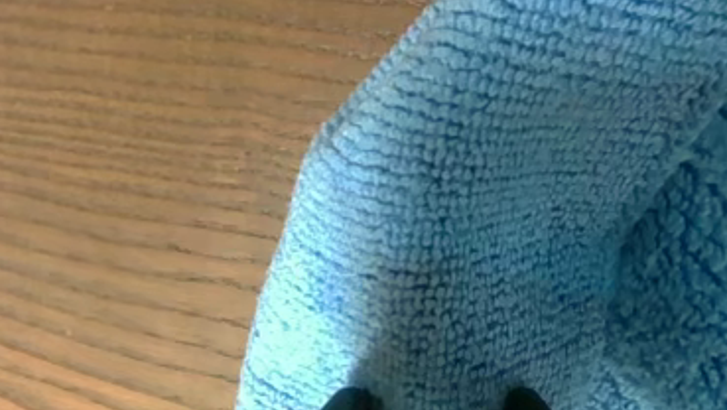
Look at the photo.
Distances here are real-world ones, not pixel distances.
Euclidean pixel (203, 14)–pixel (150, 282)	5.7 cm
pixel (24, 274)/pixel (434, 365) closer to camera	pixel (434, 365)
viewer distance to pixel (101, 60)	13.3 cm
pixel (369, 166) depth estimate	8.5 cm
farther of pixel (203, 14) and pixel (597, 375)	pixel (203, 14)
range pixel (369, 166) to pixel (101, 60)	7.6 cm
